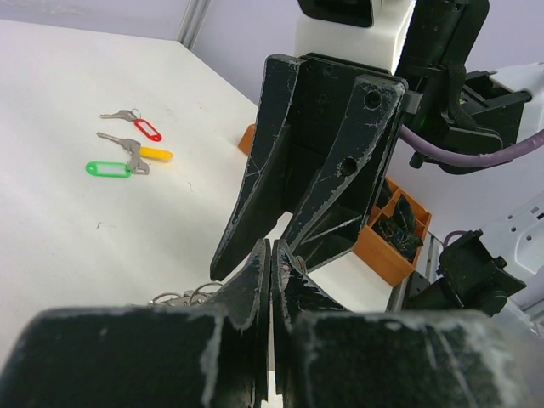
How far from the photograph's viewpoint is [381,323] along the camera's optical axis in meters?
0.033

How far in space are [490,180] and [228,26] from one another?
2.217ft

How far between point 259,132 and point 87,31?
60.8 cm

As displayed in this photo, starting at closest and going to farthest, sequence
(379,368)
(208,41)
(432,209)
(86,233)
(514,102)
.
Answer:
(379,368) → (514,102) → (86,233) → (432,209) → (208,41)

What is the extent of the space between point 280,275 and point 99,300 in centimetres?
23.5

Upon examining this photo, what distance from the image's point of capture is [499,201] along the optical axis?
0.664 m

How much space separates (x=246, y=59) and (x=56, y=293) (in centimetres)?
68.9

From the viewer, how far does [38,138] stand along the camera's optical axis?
1.182ft

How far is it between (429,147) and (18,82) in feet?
1.563

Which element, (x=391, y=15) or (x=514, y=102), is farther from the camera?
(x=514, y=102)

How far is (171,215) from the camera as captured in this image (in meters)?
0.381

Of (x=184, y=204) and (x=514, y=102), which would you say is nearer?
(x=514, y=102)

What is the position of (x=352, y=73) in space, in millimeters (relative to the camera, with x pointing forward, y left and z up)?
(165, -38, 65)

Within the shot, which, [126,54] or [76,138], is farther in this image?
[126,54]

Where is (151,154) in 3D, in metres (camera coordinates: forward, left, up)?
(0.431, 0.163, 0.064)

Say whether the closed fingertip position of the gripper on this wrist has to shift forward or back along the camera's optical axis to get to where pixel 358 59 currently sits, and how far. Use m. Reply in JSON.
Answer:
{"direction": "forward", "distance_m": 0.022}

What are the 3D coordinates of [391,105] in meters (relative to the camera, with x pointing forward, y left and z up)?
(0.150, -0.052, 0.044)

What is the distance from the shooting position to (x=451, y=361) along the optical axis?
30 mm

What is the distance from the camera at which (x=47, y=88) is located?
426mm

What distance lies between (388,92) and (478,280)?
1.105ft

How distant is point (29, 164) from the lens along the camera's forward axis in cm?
33.1

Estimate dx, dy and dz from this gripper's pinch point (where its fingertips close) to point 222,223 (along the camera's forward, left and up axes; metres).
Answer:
(0.266, 0.066, -0.007)

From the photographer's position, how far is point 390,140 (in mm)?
175

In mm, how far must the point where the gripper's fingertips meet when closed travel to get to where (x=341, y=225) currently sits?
55

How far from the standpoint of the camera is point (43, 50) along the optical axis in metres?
0.482

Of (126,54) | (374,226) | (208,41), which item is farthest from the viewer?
(208,41)

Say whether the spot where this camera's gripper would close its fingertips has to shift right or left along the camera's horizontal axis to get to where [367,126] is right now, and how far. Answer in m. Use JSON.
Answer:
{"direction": "right", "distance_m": 0.045}
